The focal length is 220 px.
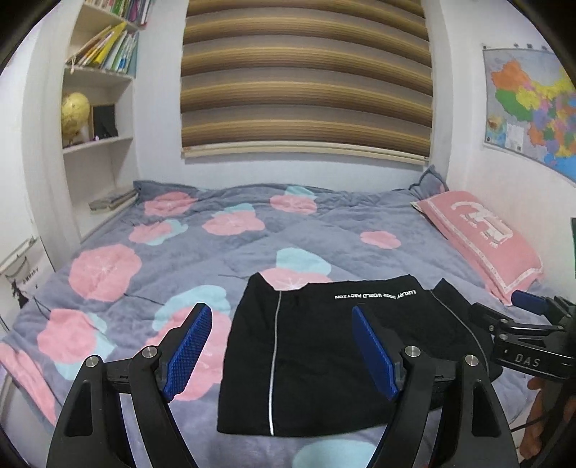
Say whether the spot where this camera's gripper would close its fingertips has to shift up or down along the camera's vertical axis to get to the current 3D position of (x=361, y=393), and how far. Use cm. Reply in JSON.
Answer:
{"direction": "down", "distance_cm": 19.6}

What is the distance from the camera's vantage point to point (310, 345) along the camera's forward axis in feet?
1.234

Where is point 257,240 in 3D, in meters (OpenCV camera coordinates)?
(-0.088, -0.017, 0.755)

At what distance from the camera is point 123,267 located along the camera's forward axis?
0.563m

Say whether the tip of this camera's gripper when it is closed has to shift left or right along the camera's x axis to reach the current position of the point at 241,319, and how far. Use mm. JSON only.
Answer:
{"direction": "left", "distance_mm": 85}

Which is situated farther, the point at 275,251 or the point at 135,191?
the point at 135,191

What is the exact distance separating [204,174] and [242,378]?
3.444 ft

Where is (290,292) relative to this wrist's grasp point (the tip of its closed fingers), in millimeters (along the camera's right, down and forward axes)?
(15, 74, 377)

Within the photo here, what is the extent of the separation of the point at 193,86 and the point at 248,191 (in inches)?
25.47

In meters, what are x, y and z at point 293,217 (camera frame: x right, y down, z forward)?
(0.038, -0.113, 0.911)

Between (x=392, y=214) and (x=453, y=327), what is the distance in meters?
0.704

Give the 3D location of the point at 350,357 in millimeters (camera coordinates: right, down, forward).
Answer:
(117, 198, 346)

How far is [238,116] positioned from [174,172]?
463 mm

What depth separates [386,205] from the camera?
1033mm

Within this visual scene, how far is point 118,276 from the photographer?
52.3 cm

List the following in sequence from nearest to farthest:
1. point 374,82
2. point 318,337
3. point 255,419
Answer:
point 255,419 < point 318,337 < point 374,82

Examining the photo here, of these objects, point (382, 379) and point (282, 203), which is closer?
point (382, 379)

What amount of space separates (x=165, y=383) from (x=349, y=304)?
0.455 metres

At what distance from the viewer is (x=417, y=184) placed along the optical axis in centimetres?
111.3

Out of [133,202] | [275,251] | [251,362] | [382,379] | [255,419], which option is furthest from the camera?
[133,202]

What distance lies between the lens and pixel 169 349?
78mm

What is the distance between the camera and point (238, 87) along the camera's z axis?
2.841 feet

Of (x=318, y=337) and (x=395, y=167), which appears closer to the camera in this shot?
(x=318, y=337)

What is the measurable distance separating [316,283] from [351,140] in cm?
83.8

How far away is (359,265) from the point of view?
63.6 centimetres

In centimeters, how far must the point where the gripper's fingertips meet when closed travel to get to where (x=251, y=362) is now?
26.8

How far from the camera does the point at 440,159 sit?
0.969 meters
